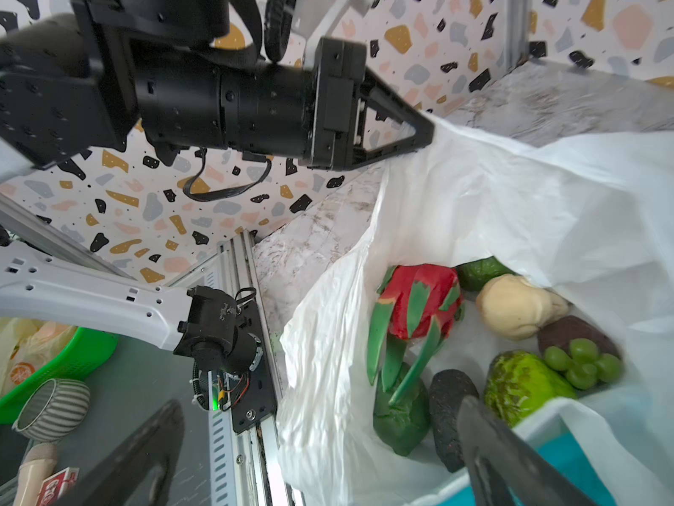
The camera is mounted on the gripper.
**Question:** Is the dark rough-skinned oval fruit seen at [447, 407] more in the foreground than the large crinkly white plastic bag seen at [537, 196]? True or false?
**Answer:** False

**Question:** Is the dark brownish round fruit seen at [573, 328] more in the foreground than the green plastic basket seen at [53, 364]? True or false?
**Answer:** True

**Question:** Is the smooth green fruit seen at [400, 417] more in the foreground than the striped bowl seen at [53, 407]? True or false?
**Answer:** True

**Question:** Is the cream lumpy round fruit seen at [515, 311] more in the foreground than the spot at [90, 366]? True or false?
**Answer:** True

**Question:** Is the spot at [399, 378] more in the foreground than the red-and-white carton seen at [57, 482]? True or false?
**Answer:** True

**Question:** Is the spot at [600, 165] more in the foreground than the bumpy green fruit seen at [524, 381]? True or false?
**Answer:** True

